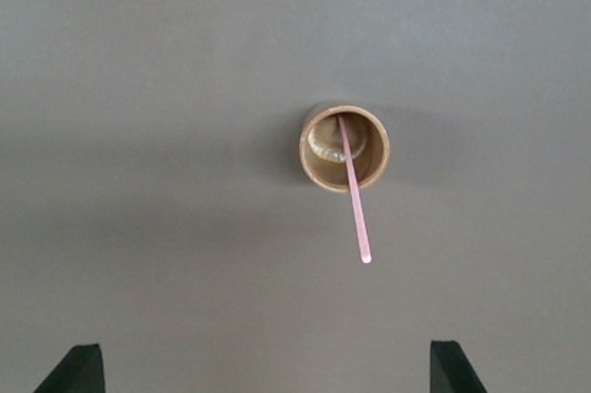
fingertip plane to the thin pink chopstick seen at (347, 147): 42.2 centimeters
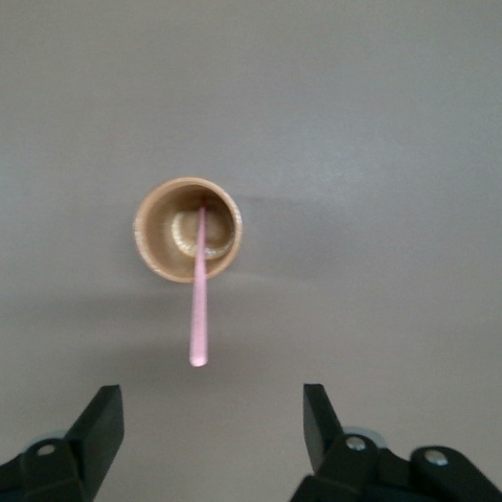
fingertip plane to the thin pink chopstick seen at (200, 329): 9.4 centimeters
